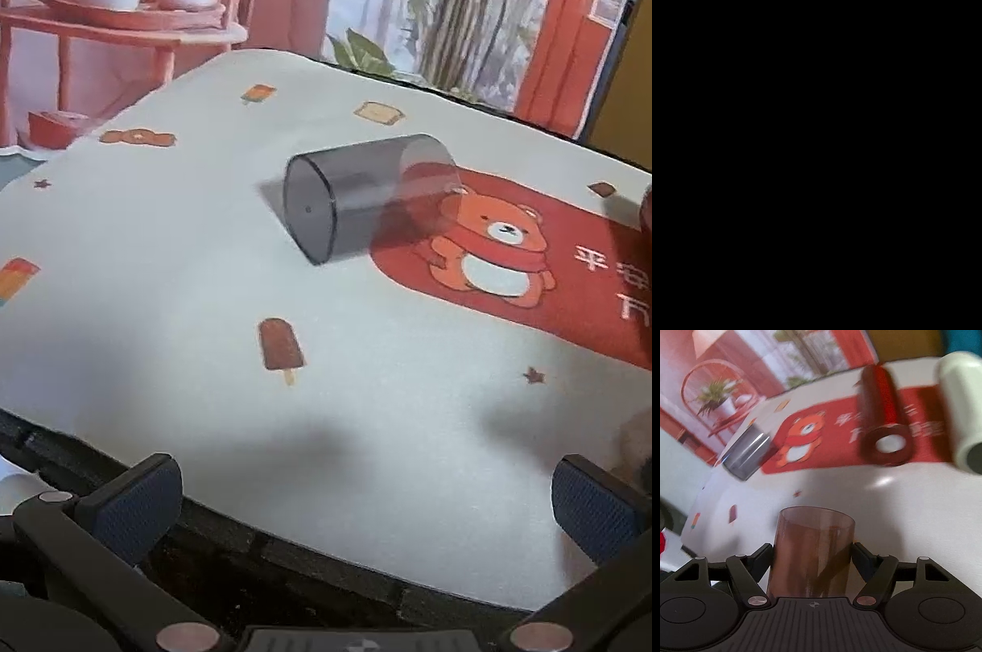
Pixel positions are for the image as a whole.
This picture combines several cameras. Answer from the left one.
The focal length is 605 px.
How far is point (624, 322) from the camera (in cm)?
38.6
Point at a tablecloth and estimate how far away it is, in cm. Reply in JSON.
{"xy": [182, 337], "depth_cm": 30.3}
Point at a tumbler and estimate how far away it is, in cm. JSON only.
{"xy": [368, 196], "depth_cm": 34.4}
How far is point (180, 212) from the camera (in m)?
0.380
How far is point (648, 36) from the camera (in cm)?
66.8
